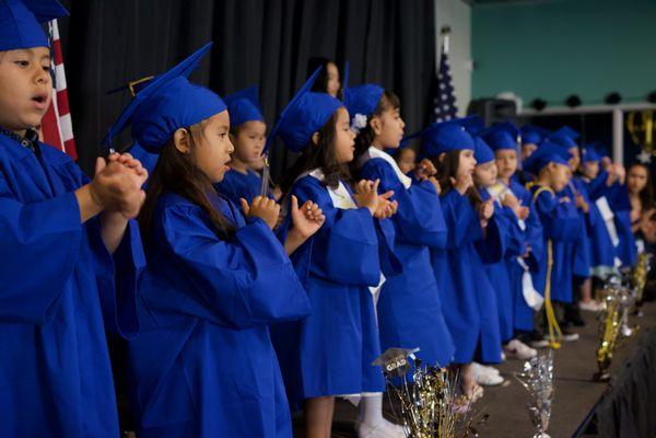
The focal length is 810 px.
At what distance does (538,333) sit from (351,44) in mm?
2399

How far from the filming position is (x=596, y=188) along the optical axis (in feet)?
22.2

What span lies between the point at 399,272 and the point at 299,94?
0.75 m

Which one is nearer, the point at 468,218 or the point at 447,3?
the point at 468,218

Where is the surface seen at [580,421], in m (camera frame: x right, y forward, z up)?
(1.04, 3.34, -0.84)

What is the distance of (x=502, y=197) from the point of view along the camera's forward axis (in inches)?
170

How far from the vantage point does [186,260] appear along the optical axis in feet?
6.14

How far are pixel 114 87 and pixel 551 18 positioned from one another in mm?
7038

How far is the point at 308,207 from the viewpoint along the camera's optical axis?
2307 mm

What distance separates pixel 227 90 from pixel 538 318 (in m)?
2.96

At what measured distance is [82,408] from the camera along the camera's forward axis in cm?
162

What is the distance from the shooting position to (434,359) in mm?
3127

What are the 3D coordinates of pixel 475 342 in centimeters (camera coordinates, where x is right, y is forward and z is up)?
(66, 361, -55)

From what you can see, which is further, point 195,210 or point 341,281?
point 341,281

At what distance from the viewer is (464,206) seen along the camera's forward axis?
3.64 m

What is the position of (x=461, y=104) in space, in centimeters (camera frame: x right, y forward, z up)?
(152, 918, 130)

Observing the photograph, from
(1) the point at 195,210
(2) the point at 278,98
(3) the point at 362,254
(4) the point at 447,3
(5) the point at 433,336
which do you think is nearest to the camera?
(1) the point at 195,210

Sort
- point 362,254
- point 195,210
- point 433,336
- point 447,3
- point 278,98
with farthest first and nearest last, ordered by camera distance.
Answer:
point 447,3 > point 278,98 > point 433,336 > point 362,254 > point 195,210

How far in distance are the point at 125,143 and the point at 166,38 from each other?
0.56 m

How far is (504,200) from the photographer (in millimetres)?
4301

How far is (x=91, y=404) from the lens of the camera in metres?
1.64

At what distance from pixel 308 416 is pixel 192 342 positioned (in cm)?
83
